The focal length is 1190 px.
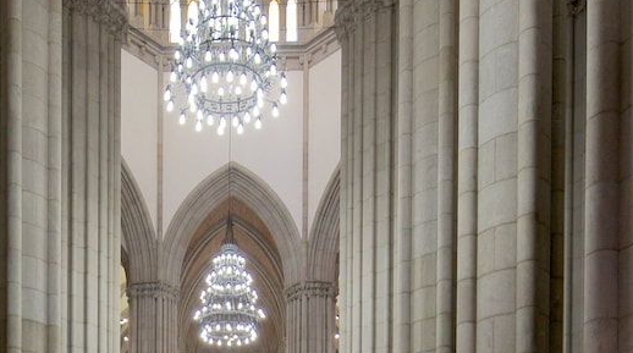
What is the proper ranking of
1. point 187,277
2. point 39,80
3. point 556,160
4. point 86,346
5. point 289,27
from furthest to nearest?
point 187,277
point 289,27
point 86,346
point 39,80
point 556,160

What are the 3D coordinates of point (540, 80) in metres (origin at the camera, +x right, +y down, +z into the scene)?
(2.93, -1.26, 15.96)

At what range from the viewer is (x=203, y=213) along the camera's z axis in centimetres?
4694

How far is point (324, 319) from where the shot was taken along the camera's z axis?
47006 millimetres

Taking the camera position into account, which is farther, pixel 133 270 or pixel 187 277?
pixel 187 277

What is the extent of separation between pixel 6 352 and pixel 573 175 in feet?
39.3

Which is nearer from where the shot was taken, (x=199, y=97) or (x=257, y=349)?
(x=199, y=97)

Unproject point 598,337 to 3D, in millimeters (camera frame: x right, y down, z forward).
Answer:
(2121, 1221, 9090)

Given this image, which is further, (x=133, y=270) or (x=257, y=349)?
(x=257, y=349)

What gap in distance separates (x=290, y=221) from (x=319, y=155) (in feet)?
9.46

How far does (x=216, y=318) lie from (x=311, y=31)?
11.4 m

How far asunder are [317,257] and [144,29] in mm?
10965

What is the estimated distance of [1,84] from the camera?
1962 centimetres

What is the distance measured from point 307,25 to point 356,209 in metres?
17.8

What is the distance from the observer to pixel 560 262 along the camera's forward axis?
1595cm

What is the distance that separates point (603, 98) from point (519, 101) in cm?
679

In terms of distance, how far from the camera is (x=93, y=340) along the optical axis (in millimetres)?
26612

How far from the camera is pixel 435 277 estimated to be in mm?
19888

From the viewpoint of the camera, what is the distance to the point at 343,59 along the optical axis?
30.8 m

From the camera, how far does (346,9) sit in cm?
3043

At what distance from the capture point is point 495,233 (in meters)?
16.4

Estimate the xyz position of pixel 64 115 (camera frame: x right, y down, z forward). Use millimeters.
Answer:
(-5802, -1414, 27092)

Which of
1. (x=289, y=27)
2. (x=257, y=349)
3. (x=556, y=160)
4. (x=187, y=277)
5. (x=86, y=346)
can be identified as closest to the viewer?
(x=556, y=160)
